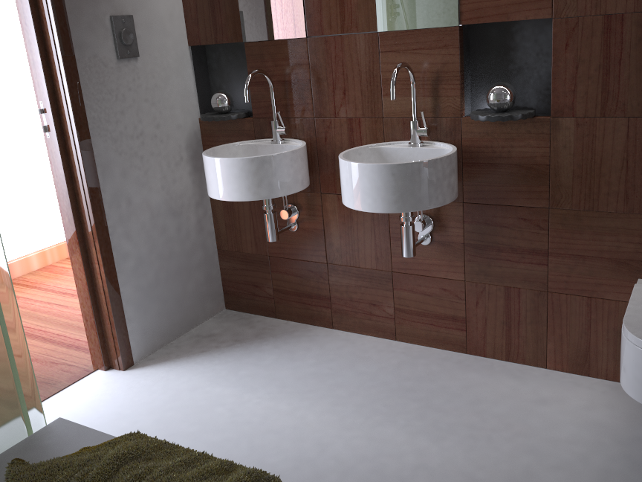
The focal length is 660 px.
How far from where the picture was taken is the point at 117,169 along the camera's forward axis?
8.74ft

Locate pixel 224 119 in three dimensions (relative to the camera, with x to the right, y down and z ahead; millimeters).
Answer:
(-413, -522, 2837)

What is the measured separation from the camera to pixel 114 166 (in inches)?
104

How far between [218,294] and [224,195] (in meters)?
0.87

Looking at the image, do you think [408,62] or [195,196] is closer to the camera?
[408,62]

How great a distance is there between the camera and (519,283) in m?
2.44

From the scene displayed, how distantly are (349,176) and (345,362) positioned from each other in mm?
845

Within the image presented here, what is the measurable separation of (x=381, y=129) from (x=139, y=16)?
1.09 metres

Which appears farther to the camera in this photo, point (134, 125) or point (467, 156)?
point (134, 125)

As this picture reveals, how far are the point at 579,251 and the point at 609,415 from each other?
558mm

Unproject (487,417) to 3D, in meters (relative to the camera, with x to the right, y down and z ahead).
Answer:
(0.56, 0.60, 2.23)

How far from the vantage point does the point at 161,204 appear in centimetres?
288

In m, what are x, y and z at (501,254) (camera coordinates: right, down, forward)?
(0.68, 0.05, 2.44)

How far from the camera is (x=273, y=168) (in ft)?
8.12

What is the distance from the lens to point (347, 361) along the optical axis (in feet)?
8.83

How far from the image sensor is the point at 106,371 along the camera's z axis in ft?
9.19

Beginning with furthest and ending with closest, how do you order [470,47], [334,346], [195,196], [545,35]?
[195,196]
[334,346]
[470,47]
[545,35]

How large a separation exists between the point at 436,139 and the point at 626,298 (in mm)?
869

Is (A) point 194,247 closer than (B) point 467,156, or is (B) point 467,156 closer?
(B) point 467,156

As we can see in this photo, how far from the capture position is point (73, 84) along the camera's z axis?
2453mm

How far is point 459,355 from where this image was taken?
8.70 ft

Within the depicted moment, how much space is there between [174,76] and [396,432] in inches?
69.0

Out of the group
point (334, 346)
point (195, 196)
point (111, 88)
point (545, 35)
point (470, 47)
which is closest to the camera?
point (545, 35)
